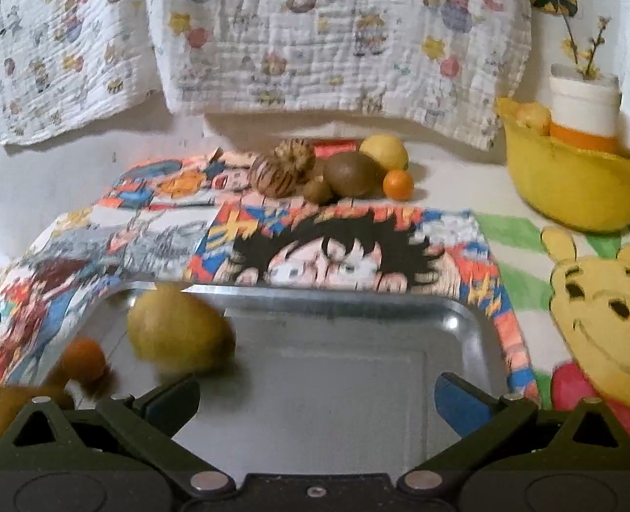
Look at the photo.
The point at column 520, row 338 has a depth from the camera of 20.4 centimetres.
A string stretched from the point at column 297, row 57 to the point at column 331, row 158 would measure 14.3 centimetres.
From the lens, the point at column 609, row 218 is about 27.5 centimetres away.
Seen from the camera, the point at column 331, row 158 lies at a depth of 39.3 centimetres.
